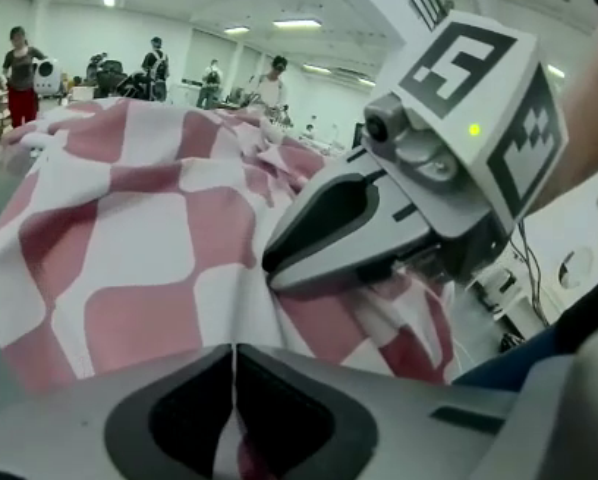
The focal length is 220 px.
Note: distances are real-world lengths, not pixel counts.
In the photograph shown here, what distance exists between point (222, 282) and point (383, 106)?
15.0 cm

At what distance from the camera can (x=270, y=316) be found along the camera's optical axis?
0.14 meters

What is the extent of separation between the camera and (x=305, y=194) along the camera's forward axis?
159 mm

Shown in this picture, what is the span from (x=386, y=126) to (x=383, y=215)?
0.163 ft

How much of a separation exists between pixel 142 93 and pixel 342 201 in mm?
1986

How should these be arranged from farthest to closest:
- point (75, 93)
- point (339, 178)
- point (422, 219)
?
point (75, 93)
point (339, 178)
point (422, 219)

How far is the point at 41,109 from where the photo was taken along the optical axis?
2.15m

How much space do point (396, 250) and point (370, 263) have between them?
0.01 m

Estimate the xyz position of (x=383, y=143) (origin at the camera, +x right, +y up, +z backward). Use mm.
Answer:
(52, 56, -128)

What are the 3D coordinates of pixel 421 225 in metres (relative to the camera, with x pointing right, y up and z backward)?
(0.061, 0.007, -0.110)

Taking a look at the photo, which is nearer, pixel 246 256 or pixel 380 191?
pixel 380 191

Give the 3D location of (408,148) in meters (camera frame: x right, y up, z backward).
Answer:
(0.061, 0.048, -0.117)

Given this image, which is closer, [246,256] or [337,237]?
[337,237]

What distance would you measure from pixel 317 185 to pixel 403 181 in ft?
0.19

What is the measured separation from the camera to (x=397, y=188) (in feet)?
0.41

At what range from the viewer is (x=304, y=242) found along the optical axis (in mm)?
159

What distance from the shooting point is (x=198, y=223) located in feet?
0.58

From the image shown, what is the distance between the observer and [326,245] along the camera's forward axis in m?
0.13

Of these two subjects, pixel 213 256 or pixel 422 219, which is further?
pixel 213 256

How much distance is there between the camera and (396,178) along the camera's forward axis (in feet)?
0.41

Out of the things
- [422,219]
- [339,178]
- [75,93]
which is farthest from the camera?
[75,93]

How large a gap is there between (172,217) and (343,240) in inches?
5.62

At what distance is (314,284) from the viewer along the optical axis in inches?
5.28
